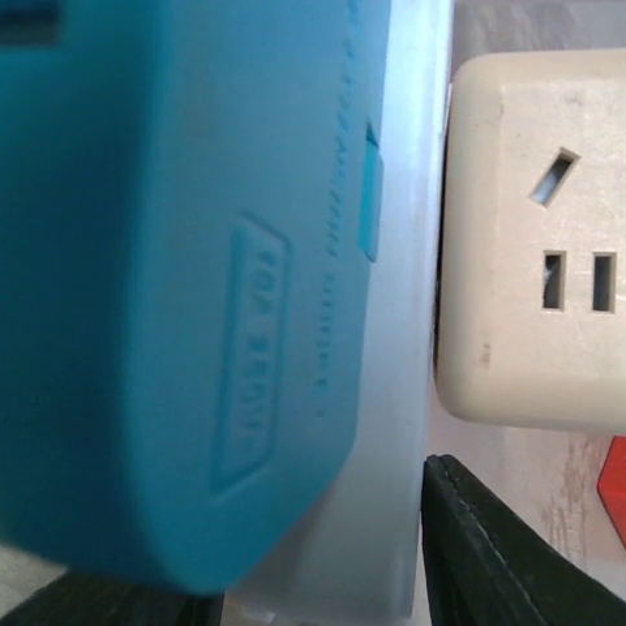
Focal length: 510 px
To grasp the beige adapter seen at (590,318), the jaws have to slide right.
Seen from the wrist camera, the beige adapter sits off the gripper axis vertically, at 1.6 in up.
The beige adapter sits 2.6 in from the camera.
